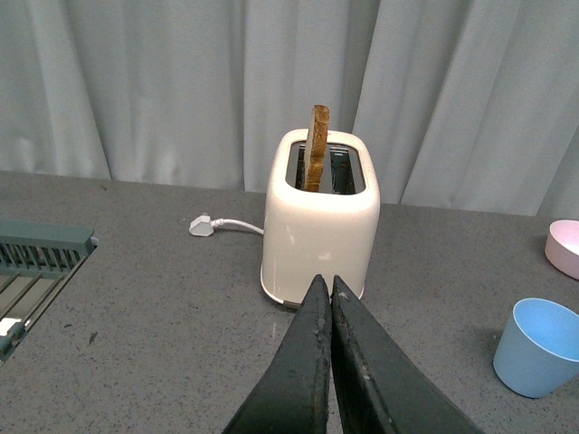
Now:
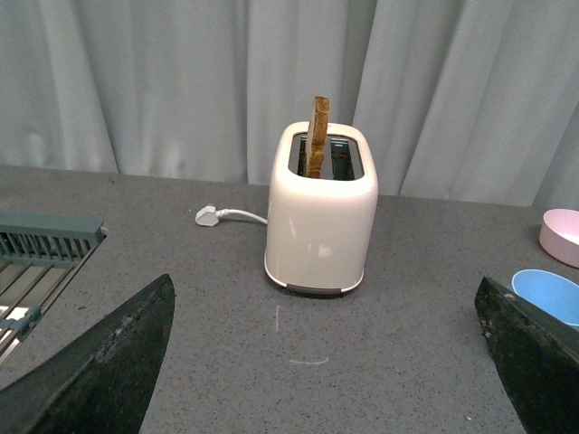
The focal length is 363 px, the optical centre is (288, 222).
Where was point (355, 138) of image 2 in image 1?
[356, 147]
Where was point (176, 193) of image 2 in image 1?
[170, 200]
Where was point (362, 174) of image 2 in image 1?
[363, 187]
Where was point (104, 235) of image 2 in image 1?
[94, 245]
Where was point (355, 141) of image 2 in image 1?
[356, 150]
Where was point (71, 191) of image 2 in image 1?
[62, 197]
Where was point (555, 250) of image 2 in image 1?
[561, 262]
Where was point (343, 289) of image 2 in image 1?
hidden
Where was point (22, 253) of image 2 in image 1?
[9, 263]
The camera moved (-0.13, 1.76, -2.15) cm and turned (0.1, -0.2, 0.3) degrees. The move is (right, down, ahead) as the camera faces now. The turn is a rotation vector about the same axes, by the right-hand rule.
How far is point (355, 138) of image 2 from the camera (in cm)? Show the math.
Match in image 1: (356, 147)
Lens distortion: small
Without the rotation = (356, 147) rotated by (-0.1, 0.2, -0.3) degrees = (357, 147)
Disparity in y = 147 - 138 = 9 px, too small to triangulate
Depth: about 51.0 cm
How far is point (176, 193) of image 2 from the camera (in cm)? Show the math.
Match in image 1: (170, 200)
Lens distortion: small
Without the rotation = (170, 200) rotated by (-0.1, 0.2, -0.3) degrees = (171, 201)
Disparity in y = 201 - 193 = 8 px, too small to triangulate
Depth: about 69.3 cm
